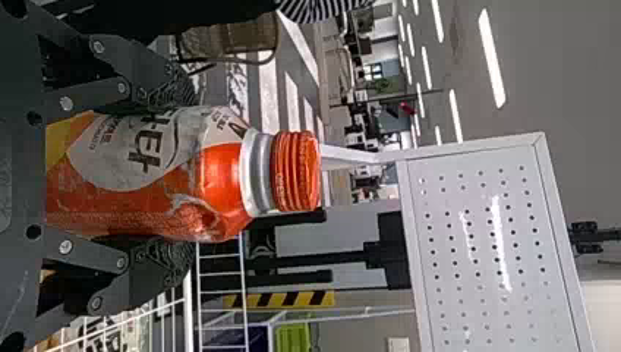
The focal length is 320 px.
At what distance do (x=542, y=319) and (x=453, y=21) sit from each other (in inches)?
231.66

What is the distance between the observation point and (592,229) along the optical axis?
3.625ft

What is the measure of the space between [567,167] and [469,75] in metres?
2.629

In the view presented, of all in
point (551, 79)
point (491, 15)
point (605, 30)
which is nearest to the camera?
point (605, 30)

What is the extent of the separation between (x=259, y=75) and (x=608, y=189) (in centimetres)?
322.0

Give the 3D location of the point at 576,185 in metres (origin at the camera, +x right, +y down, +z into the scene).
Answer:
(2.196, 0.089, 2.595)

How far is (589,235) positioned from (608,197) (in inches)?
65.04

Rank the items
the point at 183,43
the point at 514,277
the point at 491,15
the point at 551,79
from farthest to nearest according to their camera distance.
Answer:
the point at 491,15
the point at 551,79
the point at 183,43
the point at 514,277

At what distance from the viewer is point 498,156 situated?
415 mm

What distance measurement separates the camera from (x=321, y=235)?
78.33 inches

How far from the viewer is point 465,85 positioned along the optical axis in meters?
5.117

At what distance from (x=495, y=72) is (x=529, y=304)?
4.257 meters

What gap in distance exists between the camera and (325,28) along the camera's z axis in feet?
25.058

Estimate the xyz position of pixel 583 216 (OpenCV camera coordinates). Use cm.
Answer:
(219.5, 33.5, 252.4)

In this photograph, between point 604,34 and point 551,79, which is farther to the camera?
point 551,79

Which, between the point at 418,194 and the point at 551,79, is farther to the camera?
the point at 551,79

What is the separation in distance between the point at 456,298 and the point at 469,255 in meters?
0.057

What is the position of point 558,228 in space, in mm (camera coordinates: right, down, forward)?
(307, 66, 388)

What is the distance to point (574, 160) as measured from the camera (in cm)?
258.2

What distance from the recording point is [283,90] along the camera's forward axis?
4320 millimetres

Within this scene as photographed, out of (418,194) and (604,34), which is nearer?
(418,194)

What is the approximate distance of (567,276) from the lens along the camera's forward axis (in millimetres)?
379

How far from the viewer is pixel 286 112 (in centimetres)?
432.2
